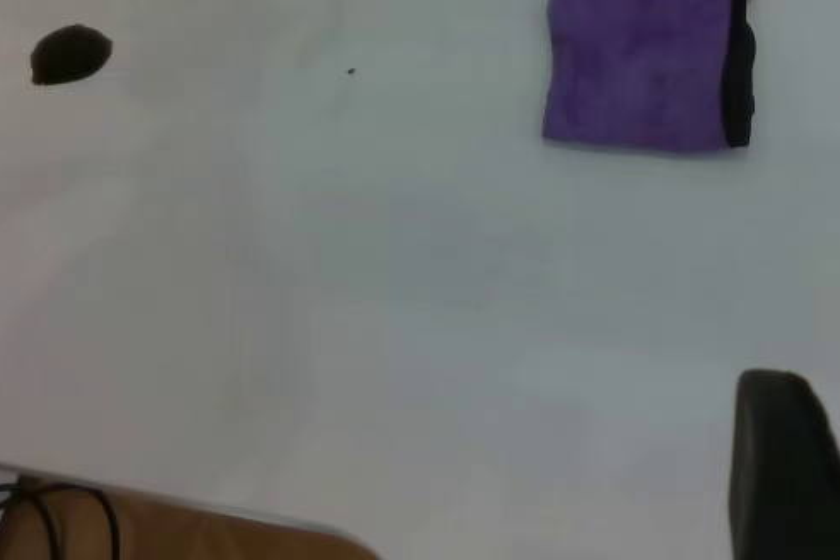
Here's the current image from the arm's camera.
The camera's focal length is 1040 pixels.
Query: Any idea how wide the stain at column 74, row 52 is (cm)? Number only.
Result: 4.6
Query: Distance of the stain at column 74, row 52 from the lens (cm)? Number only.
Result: 60.4
